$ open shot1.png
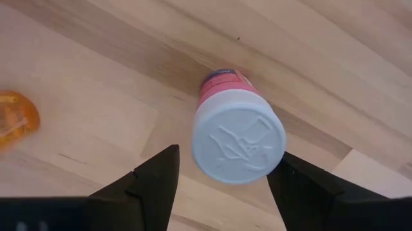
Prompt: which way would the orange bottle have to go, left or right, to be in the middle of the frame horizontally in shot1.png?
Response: Right.

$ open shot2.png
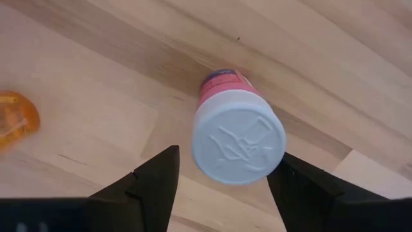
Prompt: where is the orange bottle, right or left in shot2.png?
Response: Left.

